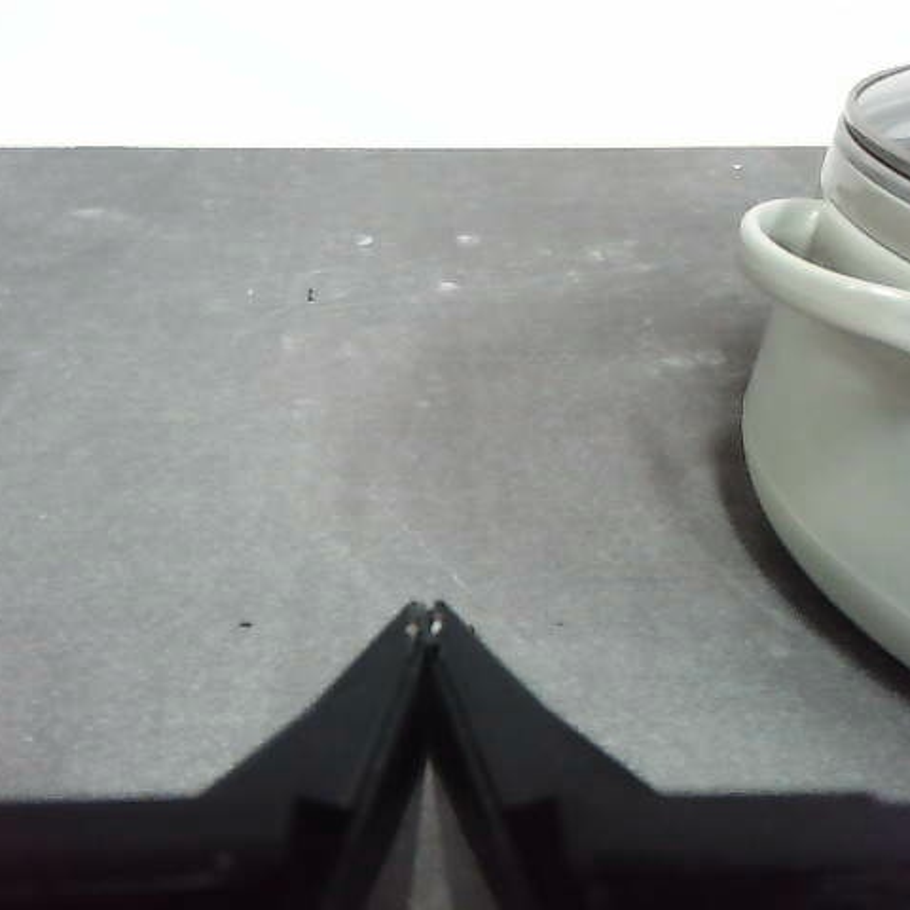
Input: Determine how far the end effector tips are from the pot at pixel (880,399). In centimetres, please. Round it.
Output: 15
